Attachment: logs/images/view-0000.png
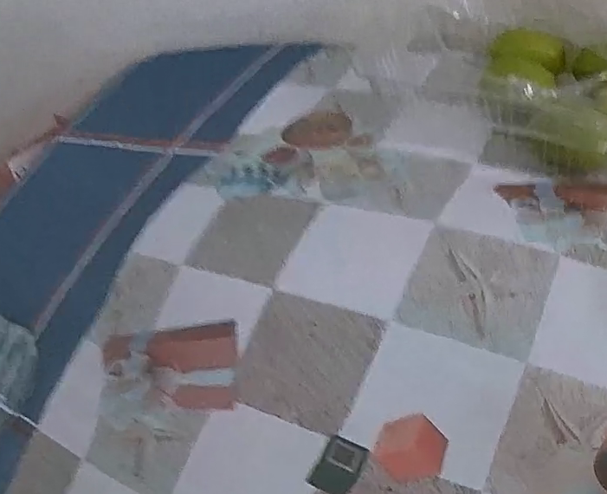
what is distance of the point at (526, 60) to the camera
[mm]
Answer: It's roughly 320 mm from the lens.
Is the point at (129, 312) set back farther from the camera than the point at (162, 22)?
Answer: No
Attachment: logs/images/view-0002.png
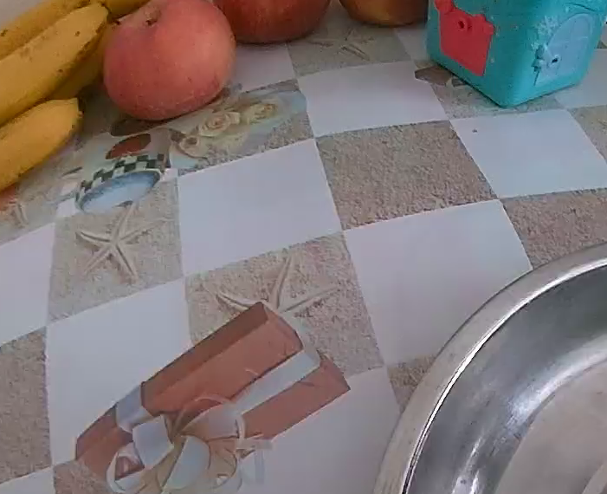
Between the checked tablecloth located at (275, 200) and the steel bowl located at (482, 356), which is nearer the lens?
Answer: It looks like the steel bowl is nearer.
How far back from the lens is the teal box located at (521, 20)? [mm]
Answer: 215 mm.
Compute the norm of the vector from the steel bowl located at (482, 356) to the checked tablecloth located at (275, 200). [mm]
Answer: ~121 mm
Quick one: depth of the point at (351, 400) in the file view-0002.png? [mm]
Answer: Close to 173 mm.
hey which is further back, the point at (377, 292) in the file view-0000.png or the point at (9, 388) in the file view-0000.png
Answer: Looks like the point at (9, 388) in the file view-0000.png.
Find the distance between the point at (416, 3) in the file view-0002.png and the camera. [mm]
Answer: Roughly 306 mm from the viewpoint.
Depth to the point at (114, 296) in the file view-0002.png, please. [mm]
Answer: About 217 mm from the camera.
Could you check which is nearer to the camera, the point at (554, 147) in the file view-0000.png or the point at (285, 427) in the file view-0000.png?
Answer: The point at (285, 427) in the file view-0000.png, by the look of it.
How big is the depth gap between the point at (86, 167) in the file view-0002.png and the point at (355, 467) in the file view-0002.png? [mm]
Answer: The gap is 120 mm.
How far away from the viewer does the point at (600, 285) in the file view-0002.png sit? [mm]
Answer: That's 157 mm.
